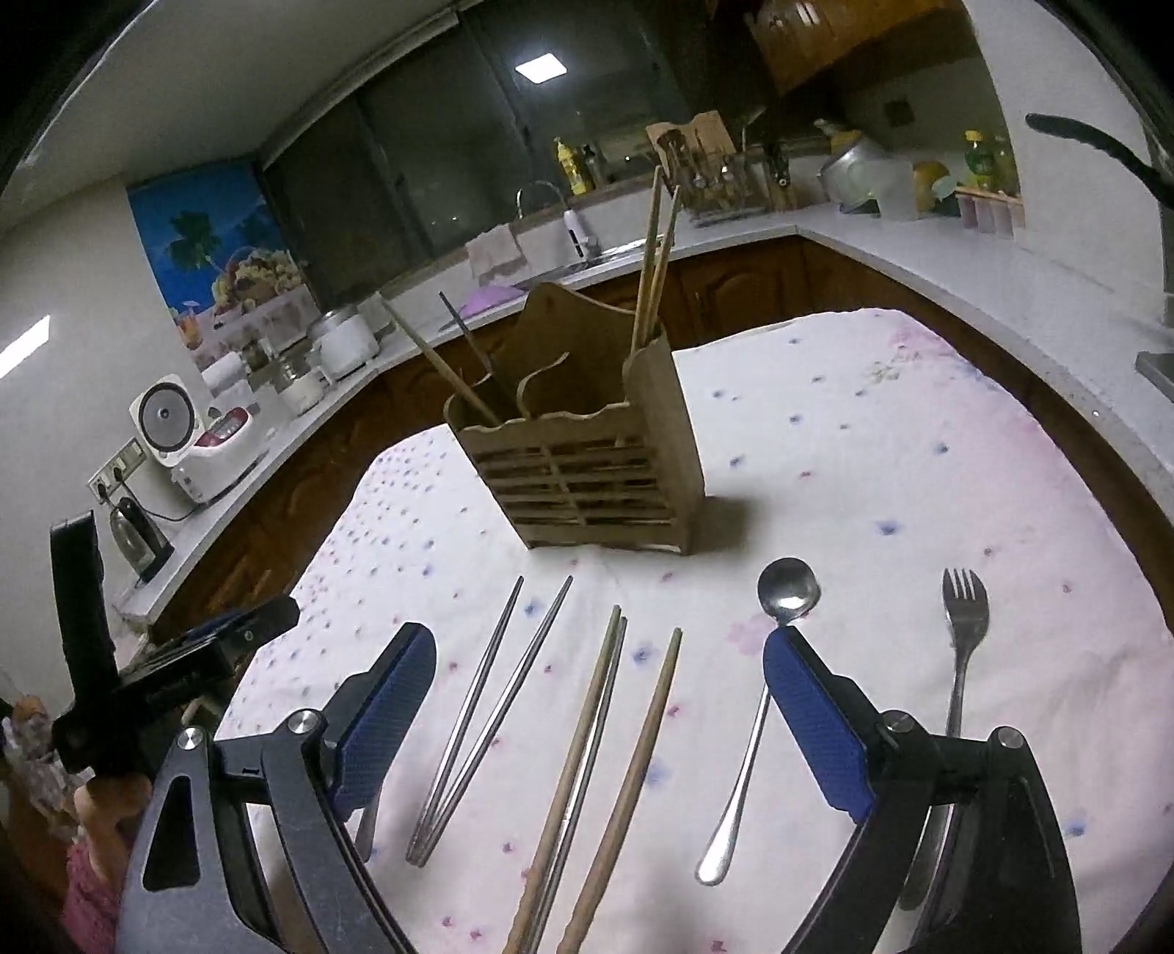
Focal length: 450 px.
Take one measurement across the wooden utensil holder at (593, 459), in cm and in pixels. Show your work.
Actual size ≈ 18.0 cm
Opposite edges: (570, 545), (580, 295)
Size in the image = √((580 − 570)² + (545 − 295)²) = 250 px
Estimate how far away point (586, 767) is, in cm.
20.7
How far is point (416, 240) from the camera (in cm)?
176.1
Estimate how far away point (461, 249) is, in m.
1.642
